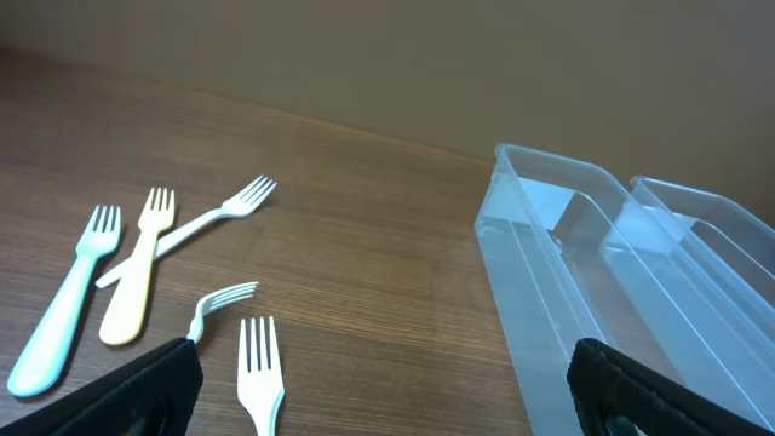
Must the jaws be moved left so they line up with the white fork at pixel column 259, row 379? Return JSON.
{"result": true}
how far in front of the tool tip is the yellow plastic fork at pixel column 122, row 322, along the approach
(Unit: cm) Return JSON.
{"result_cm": 12.2}
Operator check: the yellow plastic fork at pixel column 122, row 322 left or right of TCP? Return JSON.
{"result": "left"}
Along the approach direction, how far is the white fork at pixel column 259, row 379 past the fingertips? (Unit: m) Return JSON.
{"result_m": 0.104}
